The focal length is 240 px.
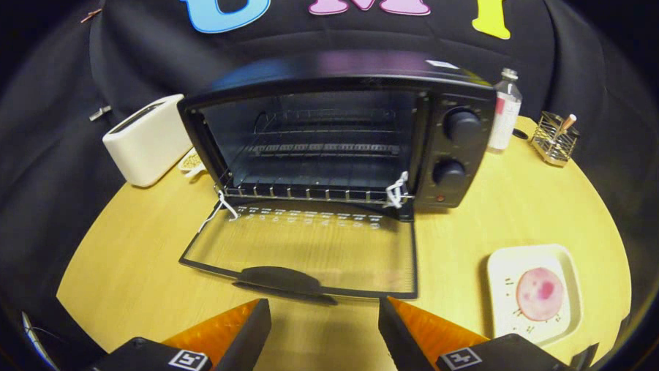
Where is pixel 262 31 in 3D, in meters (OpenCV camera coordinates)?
(-0.196, -0.549, 0.568)

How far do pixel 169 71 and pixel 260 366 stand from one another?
95.7 centimetres

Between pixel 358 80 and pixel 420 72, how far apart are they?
0.064 metres

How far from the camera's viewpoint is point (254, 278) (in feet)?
0.669

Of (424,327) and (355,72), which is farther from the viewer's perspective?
(355,72)

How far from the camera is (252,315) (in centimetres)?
11.0

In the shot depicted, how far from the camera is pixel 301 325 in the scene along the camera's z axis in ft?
0.648

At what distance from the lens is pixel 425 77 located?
0.571 ft

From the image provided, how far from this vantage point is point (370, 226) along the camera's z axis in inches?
11.41

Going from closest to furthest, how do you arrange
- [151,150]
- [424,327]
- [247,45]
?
[424,327]
[151,150]
[247,45]

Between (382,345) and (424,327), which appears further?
(382,345)

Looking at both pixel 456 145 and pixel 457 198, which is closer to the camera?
pixel 456 145

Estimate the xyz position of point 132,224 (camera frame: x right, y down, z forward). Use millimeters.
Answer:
(-372, 72, 333)

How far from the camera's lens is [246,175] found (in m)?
0.345

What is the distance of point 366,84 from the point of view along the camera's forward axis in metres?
0.186

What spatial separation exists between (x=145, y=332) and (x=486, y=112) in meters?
0.477

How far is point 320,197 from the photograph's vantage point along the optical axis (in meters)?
0.279

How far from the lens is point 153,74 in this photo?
1.979 feet

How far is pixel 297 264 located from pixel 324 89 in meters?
0.209

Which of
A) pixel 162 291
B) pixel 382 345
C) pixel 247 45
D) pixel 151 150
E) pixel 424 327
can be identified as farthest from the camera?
pixel 247 45

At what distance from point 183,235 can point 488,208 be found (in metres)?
0.451

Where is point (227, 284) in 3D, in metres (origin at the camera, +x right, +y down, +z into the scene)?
(-0.119, 0.129, 0.238)

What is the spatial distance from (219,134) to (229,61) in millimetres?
562
